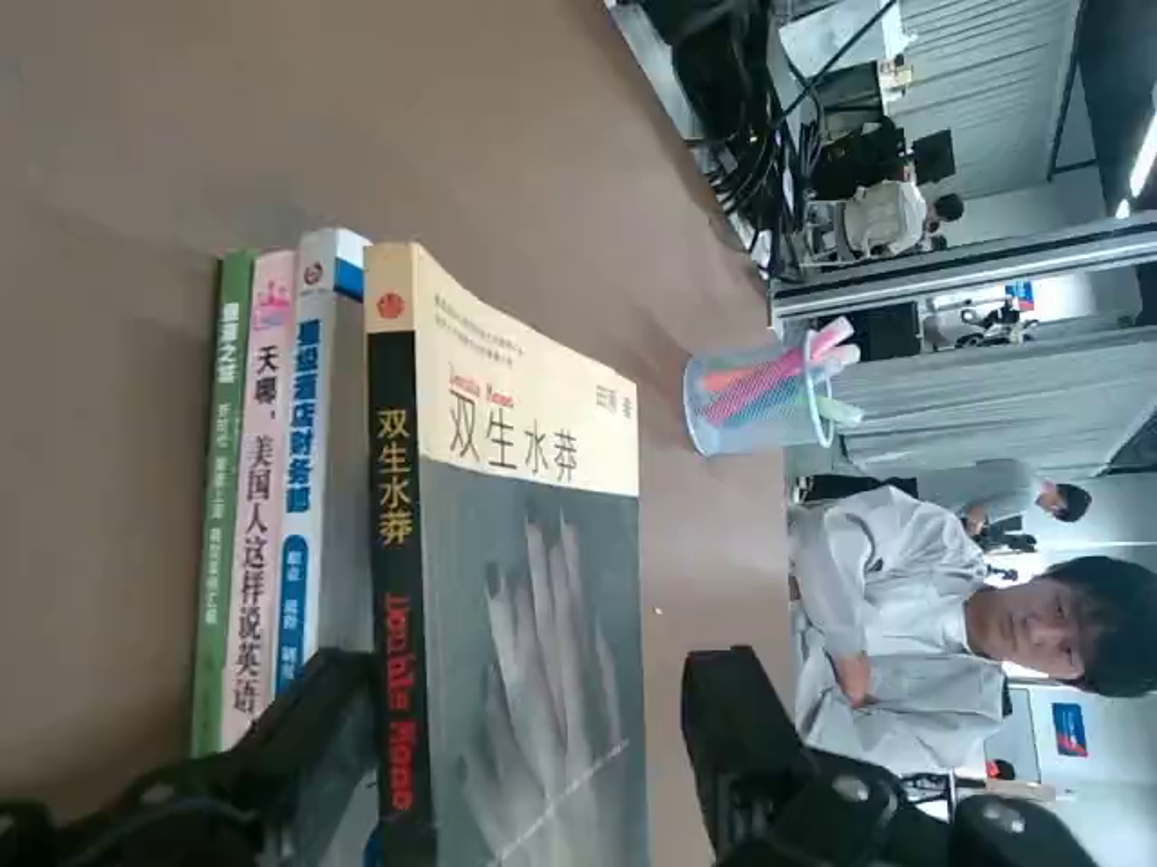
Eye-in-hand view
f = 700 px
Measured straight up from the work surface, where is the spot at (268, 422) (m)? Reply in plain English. It's 0.024 m up.
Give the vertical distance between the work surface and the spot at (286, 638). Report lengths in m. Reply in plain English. It's 0.036 m up.
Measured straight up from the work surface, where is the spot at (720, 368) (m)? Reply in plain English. Its height is 0.026 m.
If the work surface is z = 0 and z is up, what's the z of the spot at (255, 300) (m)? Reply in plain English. Its height is 0.016 m.
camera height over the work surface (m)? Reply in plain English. It's 0.180 m up.
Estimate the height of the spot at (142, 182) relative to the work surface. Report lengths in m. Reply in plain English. It's 0.000 m up.
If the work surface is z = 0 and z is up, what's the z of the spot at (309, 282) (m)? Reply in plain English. Its height is 0.038 m.
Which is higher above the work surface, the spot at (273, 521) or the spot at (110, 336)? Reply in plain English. The spot at (273, 521) is higher.
